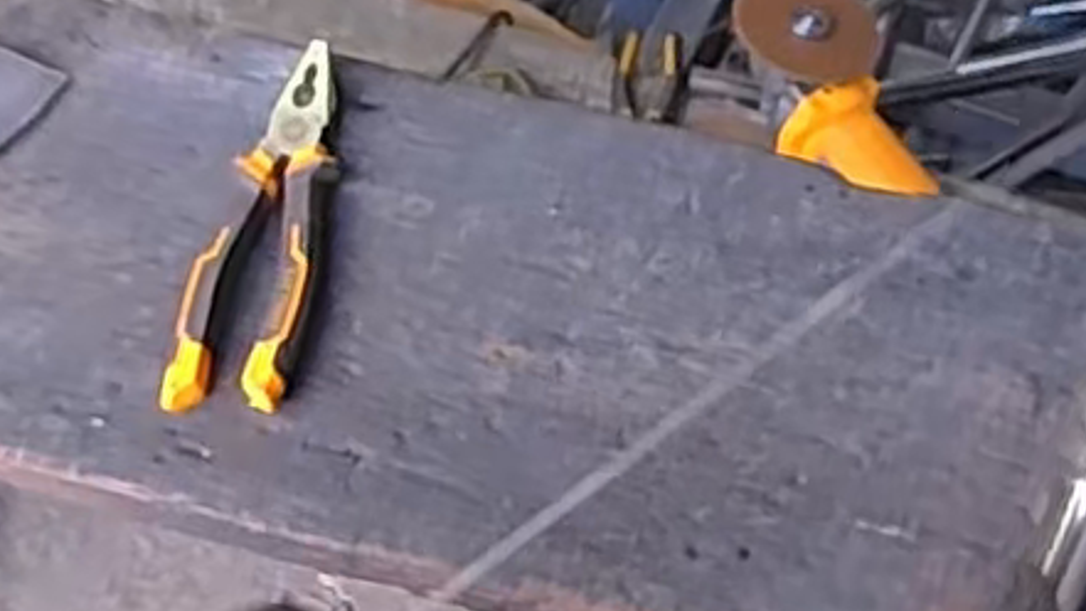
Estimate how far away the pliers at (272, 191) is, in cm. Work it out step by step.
Opposite edges: (312, 41), (207, 399)
True size parallel to the image plane: about 17.5 cm
Size in pixels = sqrt((312 - 207)^2 + (399 - 41)^2) = 373 px
Focal length: about 1480 px
Depth = focal length * true size / size in pixels = 1480 * 17.5 / 373 = 69.4 cm
